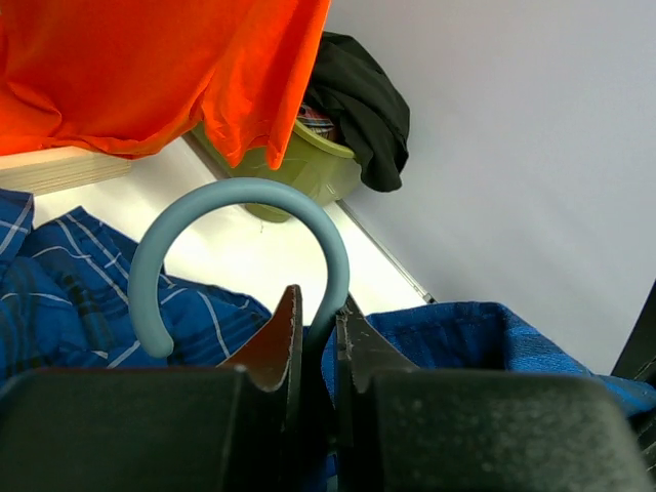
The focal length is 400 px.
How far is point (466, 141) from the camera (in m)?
0.608
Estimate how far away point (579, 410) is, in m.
0.032
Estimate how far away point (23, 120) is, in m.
0.467
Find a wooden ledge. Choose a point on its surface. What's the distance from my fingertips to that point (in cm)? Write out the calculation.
Where the fingertips would meet: at (324, 301), depth ≈ 14.9 cm
Wooden ledge: at (51, 169), depth ≈ 43.4 cm
Ahead = object depth - fingertip depth = 43.4 - 14.9 = 28.5 cm
Right of the fingertips ≈ -30.3 cm
Down from the fingertips ≈ -10.7 cm
Distance = √(ahead² + right² + down²) = √(28.5² + (-30.3)² + (-10.7)²) = 43.0 cm
